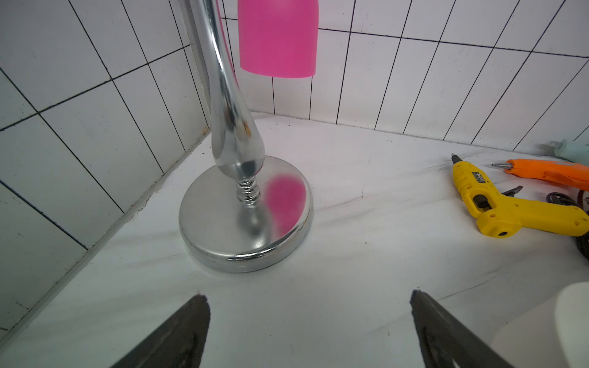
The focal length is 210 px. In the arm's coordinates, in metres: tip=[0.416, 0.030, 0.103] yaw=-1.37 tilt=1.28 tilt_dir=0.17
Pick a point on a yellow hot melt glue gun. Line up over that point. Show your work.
Yellow hot melt glue gun: at (502, 212)
Where the gripper would land: (294, 347)
Gap right in the picture ≈ 0.229 m
Gap up in the picture ≈ 0.111 m
Picture right, in the arm's axes = (cos(yaw), sin(yaw)) = (cos(-1.37), sin(-1.37)) = (0.199, -0.980)
Picture up, in the arm's axes = (-sin(yaw), cos(yaw)) = (0.980, 0.199)
Move = gap right × picture right + gap up × picture up = 0.229 × (0.199, -0.980) + 0.111 × (0.980, 0.199) = (0.154, -0.202) m
New position = tip + move = (0.416, 0.030) + (0.154, -0.202) = (0.570, -0.172) m
Distance to move = √(0.154² + (-0.202)²) = 0.254 m
Lined up to begin with (within 0.02 m)? 0.254 ≥ 0.02, so no
